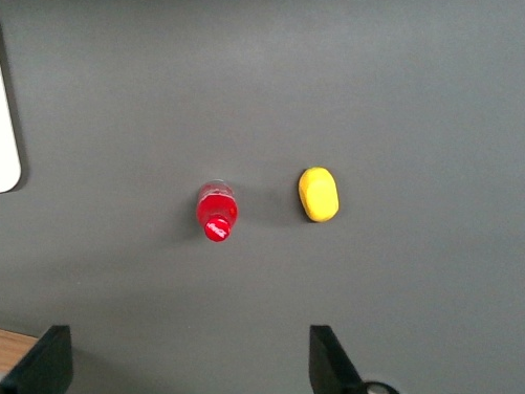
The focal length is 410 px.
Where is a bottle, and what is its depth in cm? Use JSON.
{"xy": [217, 204], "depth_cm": 50.2}
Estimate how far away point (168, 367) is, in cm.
66.7
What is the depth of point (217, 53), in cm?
58.1
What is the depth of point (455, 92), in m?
0.596
